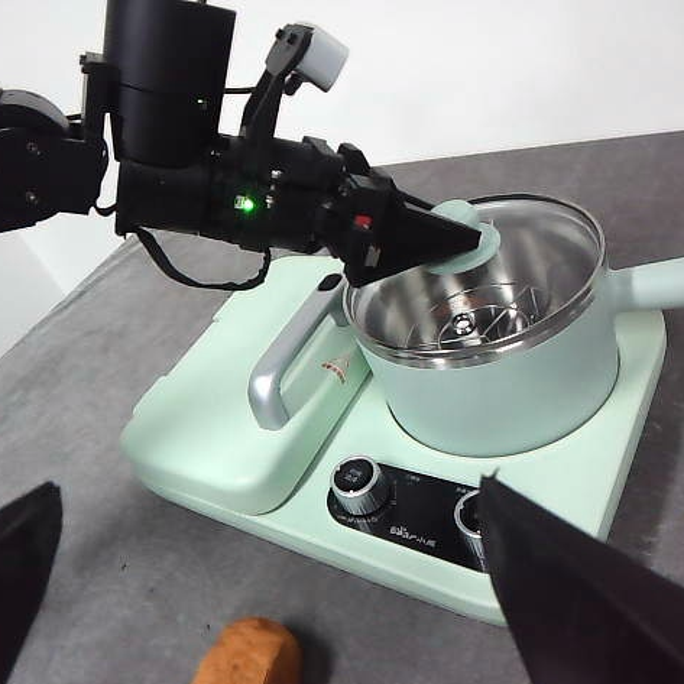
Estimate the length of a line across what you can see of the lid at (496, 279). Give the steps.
Physical span ≈ 14.7 cm
Edges: (386, 357), (588, 215)
Span in pixels = √((588 − 386)² + (357 − 215)²) = 247 px
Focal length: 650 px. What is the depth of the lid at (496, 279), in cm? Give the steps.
Depth = focal length × physical span / span in pixels = 650 × 14.7 / 247 = 38.7 cm
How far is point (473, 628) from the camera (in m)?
0.388
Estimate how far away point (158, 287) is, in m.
0.921
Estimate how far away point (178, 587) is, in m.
0.506
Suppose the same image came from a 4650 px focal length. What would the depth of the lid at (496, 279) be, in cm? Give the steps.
Depth = focal length × physical span / span in pixels = 4650 × 14.7 / 247 = 276.7 cm
